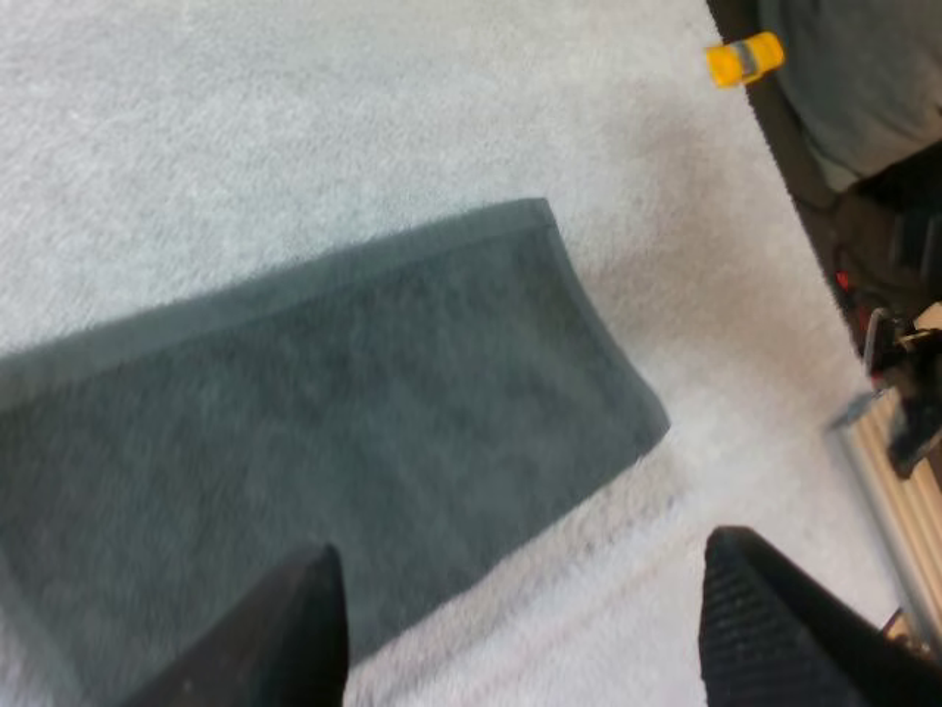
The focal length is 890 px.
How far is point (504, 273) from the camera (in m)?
0.420
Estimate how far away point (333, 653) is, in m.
0.108
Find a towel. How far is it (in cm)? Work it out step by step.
Location: (326, 427)
Opposite edges: (260, 279), (378, 648)
Size in the image = √((378 − 260)² + (648 − 279)²) = 387 px
Physical size ≈ 14.2 cm
Depth = focal length × physical size ÷ size in the image = 890 × 14.2 ÷ 387 = 32.7 cm
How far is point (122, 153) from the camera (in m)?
0.310
